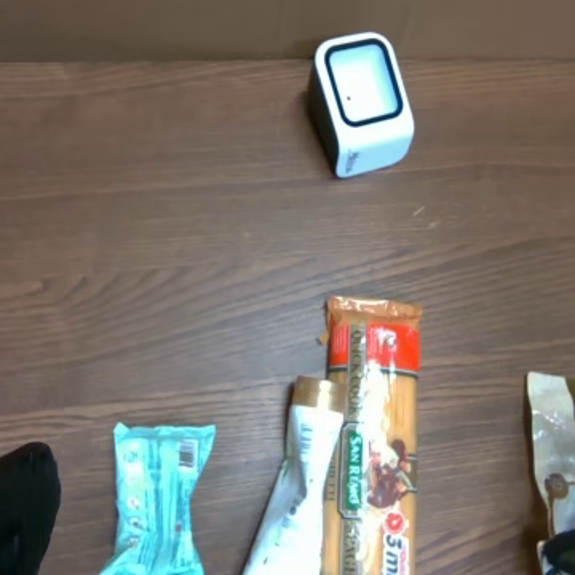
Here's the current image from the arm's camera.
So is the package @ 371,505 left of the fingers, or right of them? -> Right
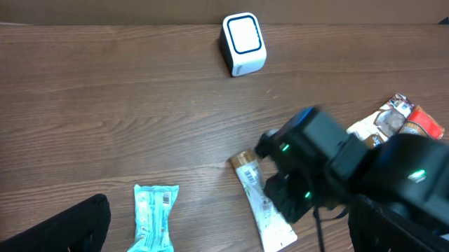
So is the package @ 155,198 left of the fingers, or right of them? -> Left
